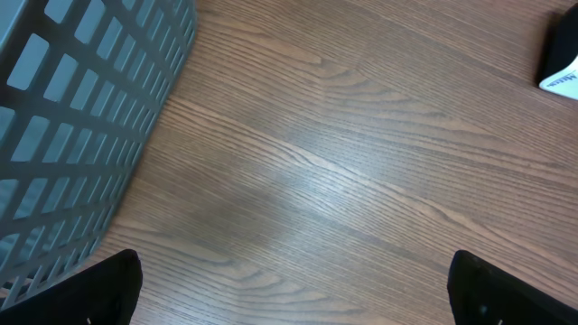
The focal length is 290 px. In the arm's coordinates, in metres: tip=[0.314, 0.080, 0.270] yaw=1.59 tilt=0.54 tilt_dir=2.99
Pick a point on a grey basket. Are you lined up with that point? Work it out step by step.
Grey basket: pixel (95, 52)
Spot straight below the gripper: (267, 206)
Error right in the picture ≈ -0.112 m
Error up in the picture ≈ 0.105 m
Picture right, in the arm's axes = (cos(yaw), sin(yaw)) = (cos(1.59), sin(1.59)) = (-0.019, 1.000)
Picture up, in the arm's axes = (-sin(yaw), cos(yaw)) = (-1.000, -0.019)
Move = error right * picture right + error up * picture up = -0.112 * (-0.019, 1.000) + 0.105 * (-1.000, -0.019) = (-0.103, -0.114) m
Goal = tip + move = (0.314, 0.080) + (-0.103, -0.114) = (0.211, -0.034) m
Length of the move = sqrt((-0.103)^2 + (-0.114)^2) = 0.154 m
Lined up (within 0.02 m)? 0.154 >= 0.02, so no
